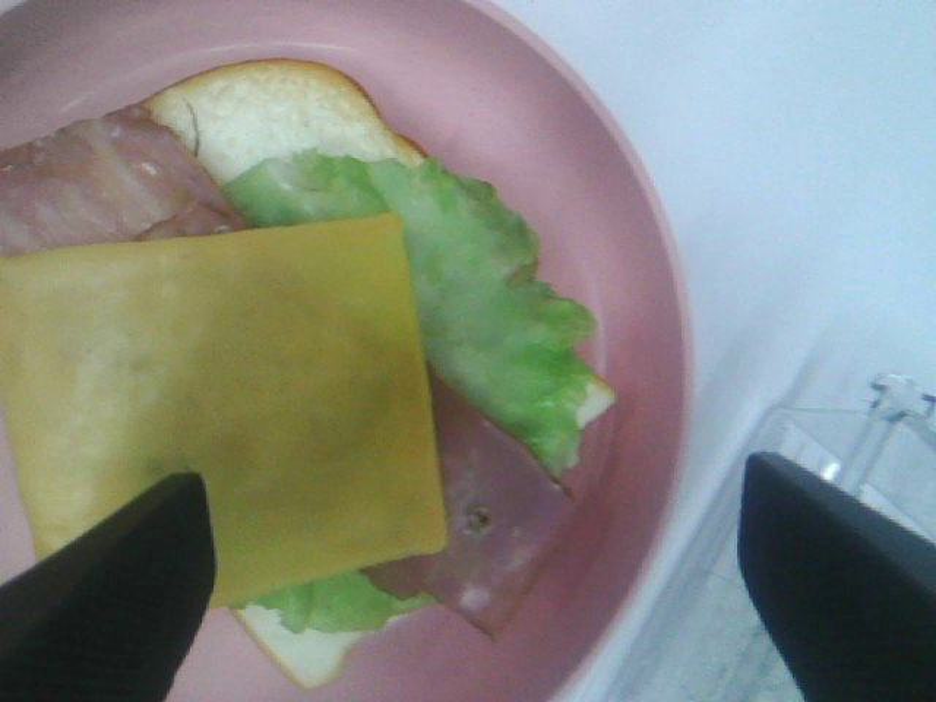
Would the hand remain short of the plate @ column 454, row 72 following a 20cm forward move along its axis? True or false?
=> false
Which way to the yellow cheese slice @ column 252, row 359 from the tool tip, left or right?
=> The yellow cheese slice is positioned to the gripper's left.
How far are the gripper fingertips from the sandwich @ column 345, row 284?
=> The Euclidean distance from the gripper fingertips to the sandwich is 6.1cm.
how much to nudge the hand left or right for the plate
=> Measured sideways from the fingers, the position of the plate is 0.2cm left.
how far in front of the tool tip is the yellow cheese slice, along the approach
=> Along where the gripper points, the separation between its tips and the yellow cheese slice is 3.5cm.
